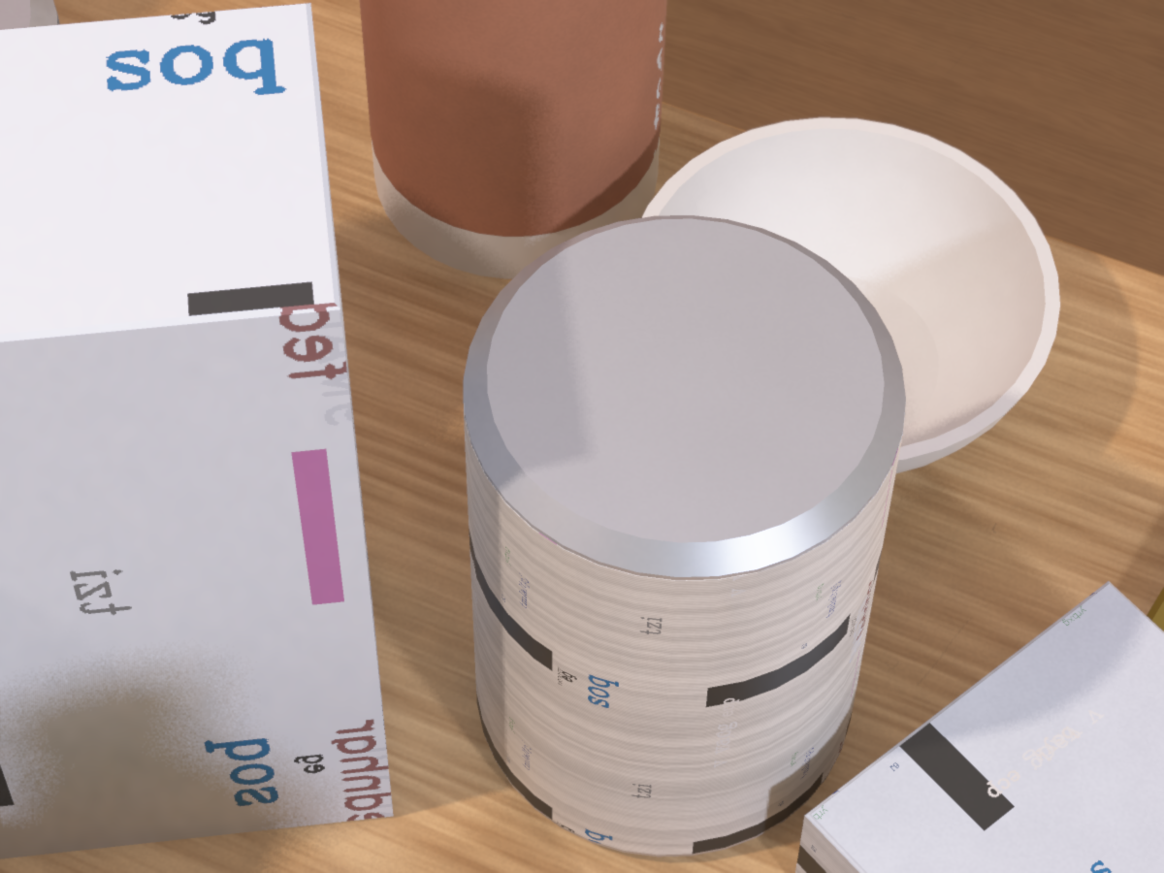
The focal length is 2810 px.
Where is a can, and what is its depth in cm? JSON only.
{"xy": [675, 527], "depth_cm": 45.0}
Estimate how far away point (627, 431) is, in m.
0.46
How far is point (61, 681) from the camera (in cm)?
48.4
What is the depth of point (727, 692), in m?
0.48
